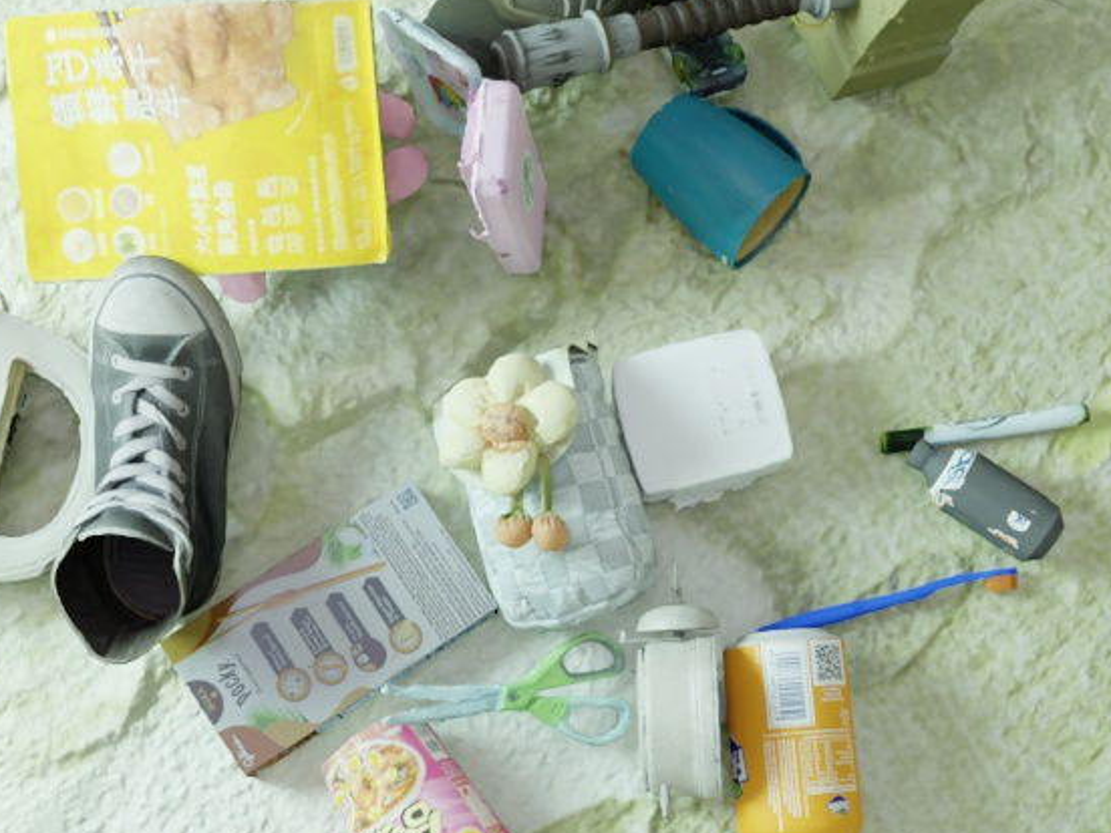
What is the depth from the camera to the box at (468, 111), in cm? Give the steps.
Opposite edges: (403, 10), (531, 273)
True span across the view ≈ 18.5 cm
Span in pixels = √((531 - 403)² + (273 - 10)²) = 292 px
Focal length ≈ 1850 px
Distance = focal length · true span / span in pixels = 1850 · 18.5 / 292 = 117.2 cm
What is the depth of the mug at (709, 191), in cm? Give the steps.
Opposite edges: (659, 108), (780, 230)
True span across the view ≈ 11.7 cm
Span in pixels = √((780 - 659)² + (230 - 108)²) = 172 px
Distance = focal length · true span / span in pixels = 1850 · 11.7 / 172 = 125.8 cm
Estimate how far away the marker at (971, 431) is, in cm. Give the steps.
Opposite edges: (880, 444), (1088, 414)
True span across the view ≈ 14.3 cm
Span in pixels = √((1088 - 880)² + (444 - 414)²) = 210 px
Distance = focal length · true span / span in pixels = 1850 · 14.3 / 210 = 126.0 cm
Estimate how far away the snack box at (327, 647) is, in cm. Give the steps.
Opposite edges: (201, 711), (456, 542)
True span across the view ≈ 19.5 cm
Span in pixels = √((456 - 201)² + (711 - 542)²) = 306 px
Distance = focal length · true span / span in pixels = 1850 · 19.5 / 306 = 117.9 cm
